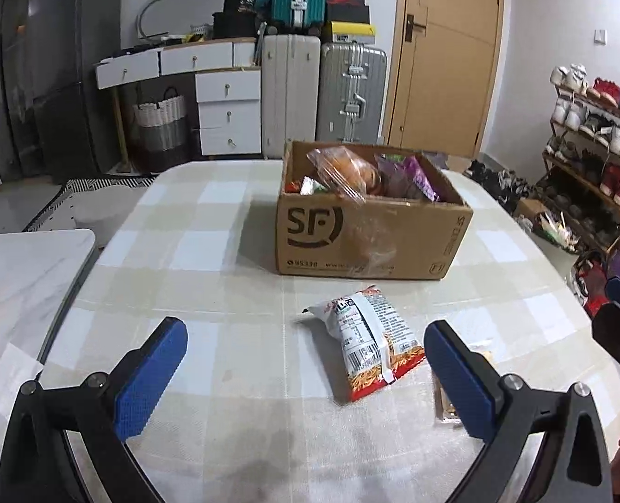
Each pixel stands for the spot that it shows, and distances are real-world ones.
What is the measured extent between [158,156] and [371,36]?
5.172 ft

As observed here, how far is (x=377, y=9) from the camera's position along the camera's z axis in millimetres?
1498

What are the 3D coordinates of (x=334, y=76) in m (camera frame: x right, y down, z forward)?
(0.147, -1.010, 1.416)

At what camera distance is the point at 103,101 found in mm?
1392

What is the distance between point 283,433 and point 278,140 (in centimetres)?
170.8

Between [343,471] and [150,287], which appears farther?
[150,287]

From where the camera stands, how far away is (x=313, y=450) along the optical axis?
0.191 m

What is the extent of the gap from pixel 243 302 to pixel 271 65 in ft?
5.009

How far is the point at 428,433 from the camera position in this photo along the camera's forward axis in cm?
19.6

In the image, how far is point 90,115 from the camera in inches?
51.49

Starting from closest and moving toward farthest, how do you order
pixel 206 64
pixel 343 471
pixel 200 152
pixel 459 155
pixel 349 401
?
pixel 343 471 → pixel 349 401 → pixel 206 64 → pixel 200 152 → pixel 459 155

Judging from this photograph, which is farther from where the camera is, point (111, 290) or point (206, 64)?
point (206, 64)

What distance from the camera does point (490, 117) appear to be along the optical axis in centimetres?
215.8

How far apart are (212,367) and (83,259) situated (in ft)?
1.495

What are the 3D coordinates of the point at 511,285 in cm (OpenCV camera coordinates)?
(30.3, 5.4, 34.8)

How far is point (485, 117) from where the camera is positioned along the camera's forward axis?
2.148 m

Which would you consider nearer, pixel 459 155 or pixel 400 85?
pixel 400 85

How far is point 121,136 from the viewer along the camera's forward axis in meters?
1.587

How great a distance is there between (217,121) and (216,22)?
0.659 meters

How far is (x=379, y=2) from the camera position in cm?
146.0

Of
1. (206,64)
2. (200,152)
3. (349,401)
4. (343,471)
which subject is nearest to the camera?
(343,471)

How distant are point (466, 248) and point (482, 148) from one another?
8.875 ft

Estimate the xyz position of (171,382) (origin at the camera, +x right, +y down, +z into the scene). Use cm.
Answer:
(-12.9, 12.4, 22.5)
